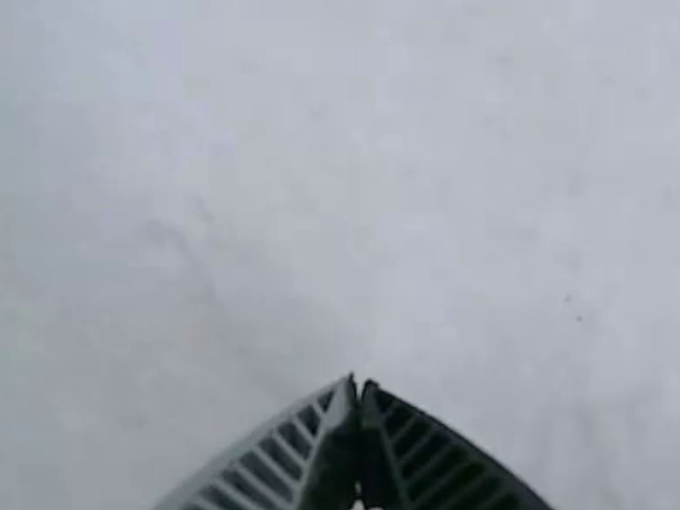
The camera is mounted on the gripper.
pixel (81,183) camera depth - 5.2 inches
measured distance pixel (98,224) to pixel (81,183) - 0.3 inches
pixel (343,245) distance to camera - 5.0 inches
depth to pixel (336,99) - 4.9 inches
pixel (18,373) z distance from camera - 5.4 inches
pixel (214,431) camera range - 5.3 inches
